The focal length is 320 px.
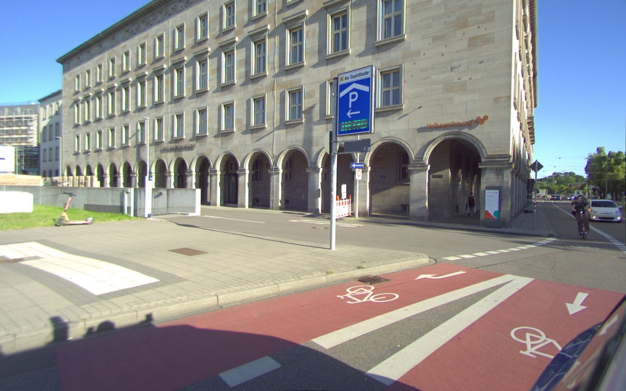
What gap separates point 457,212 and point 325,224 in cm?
1130

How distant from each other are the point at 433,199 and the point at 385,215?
346 centimetres

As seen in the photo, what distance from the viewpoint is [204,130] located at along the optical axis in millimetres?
29476

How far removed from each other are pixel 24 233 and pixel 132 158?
96.6 ft

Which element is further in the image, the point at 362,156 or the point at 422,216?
the point at 362,156

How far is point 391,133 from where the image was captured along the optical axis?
18.9m

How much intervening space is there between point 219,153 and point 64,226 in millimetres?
16915

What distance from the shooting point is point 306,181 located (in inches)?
1053

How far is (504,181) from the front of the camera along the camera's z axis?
1561 centimetres

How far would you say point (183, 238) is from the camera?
30.0 feet

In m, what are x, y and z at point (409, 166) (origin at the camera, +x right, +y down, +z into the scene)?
(5.67, -1.38, 18.17)

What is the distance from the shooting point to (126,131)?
126 feet

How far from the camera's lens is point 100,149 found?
1633 inches

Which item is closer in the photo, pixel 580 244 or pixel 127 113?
pixel 580 244

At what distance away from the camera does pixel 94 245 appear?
8.10m

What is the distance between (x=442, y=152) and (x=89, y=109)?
44764 millimetres

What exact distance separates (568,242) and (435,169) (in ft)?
32.9

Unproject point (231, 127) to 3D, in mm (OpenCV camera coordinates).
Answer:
(-6597, -5222, 27393)

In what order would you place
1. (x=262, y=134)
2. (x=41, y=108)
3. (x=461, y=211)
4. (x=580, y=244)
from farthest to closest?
(x=41, y=108)
(x=262, y=134)
(x=461, y=211)
(x=580, y=244)

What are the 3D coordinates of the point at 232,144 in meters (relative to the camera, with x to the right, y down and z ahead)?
(-6.31, -3.79, 26.88)

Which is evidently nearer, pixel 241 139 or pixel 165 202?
pixel 165 202

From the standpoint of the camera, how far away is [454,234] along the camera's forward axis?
1285 cm

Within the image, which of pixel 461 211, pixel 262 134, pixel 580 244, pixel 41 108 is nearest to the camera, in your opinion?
pixel 580 244
